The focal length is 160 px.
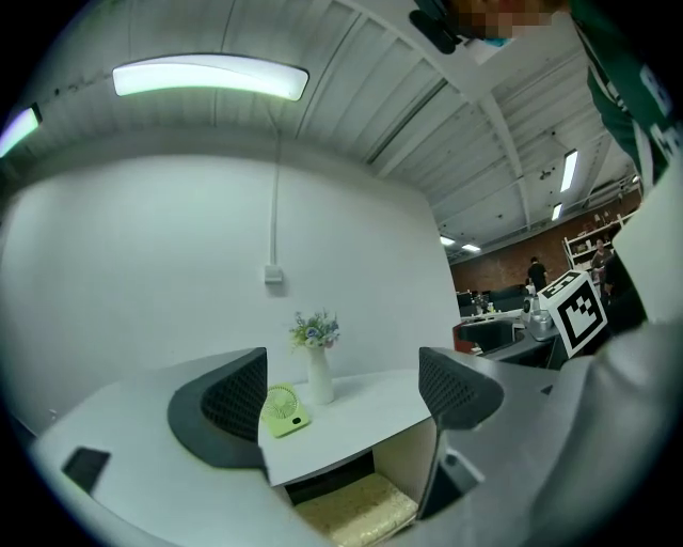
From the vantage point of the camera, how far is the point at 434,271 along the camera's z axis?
1717 millimetres

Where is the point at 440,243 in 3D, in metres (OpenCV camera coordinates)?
(1.304, -0.394, 2.016)

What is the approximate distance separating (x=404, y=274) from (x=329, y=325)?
40.35 inches

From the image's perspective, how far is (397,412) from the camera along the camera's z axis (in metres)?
0.416

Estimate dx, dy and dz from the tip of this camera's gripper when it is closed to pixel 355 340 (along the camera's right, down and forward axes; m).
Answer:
(0.059, 0.390, 0.879)

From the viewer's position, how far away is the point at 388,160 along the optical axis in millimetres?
1447

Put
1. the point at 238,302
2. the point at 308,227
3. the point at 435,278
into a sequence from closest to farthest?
1. the point at 238,302
2. the point at 308,227
3. the point at 435,278

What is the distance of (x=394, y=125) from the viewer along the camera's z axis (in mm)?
1195

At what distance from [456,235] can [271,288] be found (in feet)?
17.740

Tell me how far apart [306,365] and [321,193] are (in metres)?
1.192

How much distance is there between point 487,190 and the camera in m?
2.241

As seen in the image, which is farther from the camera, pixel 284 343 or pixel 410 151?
pixel 410 151

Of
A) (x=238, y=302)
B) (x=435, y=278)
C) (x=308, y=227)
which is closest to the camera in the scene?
(x=238, y=302)

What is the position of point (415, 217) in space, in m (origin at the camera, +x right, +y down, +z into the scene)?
(0.865, -0.670, 1.840)

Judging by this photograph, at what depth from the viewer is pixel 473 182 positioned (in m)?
2.023

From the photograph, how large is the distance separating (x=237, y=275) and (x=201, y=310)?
0.257 meters

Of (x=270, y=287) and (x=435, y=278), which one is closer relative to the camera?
(x=270, y=287)

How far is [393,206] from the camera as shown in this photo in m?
1.640

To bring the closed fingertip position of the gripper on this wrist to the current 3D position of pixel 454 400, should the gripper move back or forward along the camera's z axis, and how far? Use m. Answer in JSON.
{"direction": "back", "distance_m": 0.057}

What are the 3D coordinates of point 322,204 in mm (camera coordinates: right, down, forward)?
(-171, -507, 1157)

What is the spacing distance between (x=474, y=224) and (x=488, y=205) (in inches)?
41.60

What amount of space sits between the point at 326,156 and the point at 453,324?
230.2 centimetres

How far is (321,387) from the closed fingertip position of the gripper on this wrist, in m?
0.604

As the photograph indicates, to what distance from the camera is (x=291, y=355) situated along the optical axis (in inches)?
30.76

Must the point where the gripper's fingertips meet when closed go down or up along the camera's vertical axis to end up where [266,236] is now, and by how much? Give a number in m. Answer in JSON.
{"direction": "up", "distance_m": 0.261}

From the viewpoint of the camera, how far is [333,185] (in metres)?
1.273
